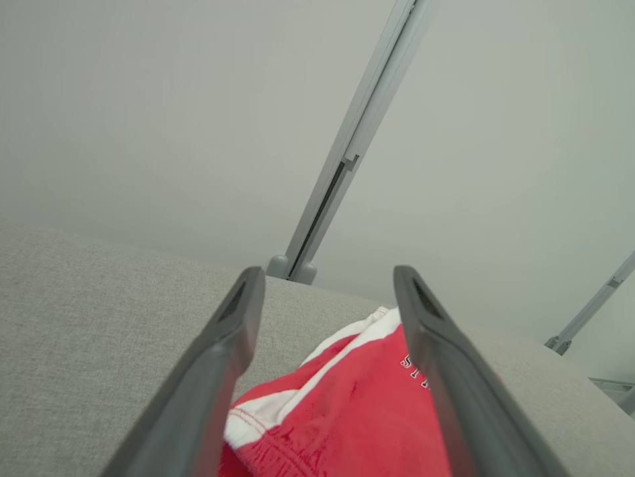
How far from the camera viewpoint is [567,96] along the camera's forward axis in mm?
676

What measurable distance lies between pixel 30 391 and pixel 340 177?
0.58m

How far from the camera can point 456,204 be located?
74.7 cm

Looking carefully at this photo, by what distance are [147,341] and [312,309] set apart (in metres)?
0.18

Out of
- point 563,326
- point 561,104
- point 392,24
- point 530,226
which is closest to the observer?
point 392,24

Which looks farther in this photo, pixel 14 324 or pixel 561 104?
pixel 561 104

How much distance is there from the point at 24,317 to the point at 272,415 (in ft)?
0.59

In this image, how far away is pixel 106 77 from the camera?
0.51 metres

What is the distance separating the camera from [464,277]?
85.6 cm

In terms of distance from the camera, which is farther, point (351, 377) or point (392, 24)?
point (392, 24)

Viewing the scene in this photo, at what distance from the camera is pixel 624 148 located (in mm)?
767

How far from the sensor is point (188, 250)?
2.190 feet

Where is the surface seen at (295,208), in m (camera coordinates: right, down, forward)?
(-0.044, -0.061, 0.677)

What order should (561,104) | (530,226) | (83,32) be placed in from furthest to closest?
(530,226) > (561,104) > (83,32)

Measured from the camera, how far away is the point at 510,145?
0.70m

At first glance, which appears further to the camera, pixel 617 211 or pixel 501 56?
pixel 617 211

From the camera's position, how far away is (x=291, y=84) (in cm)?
57.0

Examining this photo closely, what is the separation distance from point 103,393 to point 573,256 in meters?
1.14

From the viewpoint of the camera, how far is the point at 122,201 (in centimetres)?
59.9

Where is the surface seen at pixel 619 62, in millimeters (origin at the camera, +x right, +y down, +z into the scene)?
(669, -393, 663)

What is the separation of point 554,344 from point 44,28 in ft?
4.97

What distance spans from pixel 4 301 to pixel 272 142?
466 millimetres

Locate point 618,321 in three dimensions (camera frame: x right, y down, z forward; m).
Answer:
(1.086, 0.298, 1.059)
